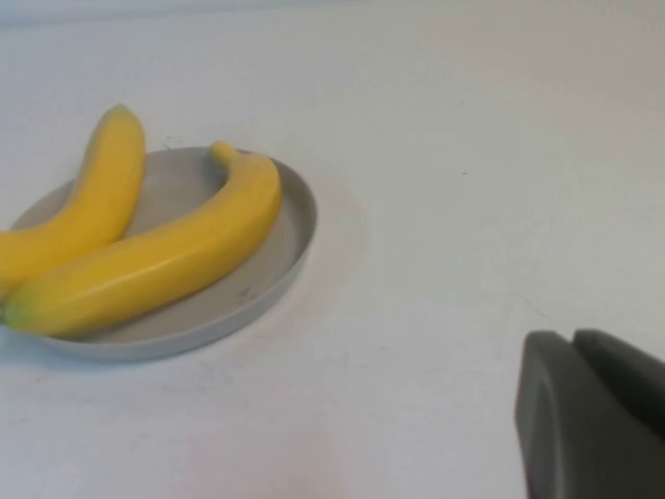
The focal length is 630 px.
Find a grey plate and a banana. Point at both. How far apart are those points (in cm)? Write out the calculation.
Grey plate: pixel (183, 177), depth ≈ 43.3 cm
Banana: pixel (141, 272), depth ≈ 31.9 cm
Gap across the image ≈ 6.4 cm
Depth gap = 43.3 - 31.9 = 11.4 cm
Straight-line distance = sqrt(gap across the image^2 + depth gap^2) = sqrt(6.4^2 + 11.4^2) = 13.1 cm
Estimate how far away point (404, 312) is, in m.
0.332
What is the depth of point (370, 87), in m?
0.520
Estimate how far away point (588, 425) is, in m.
0.082
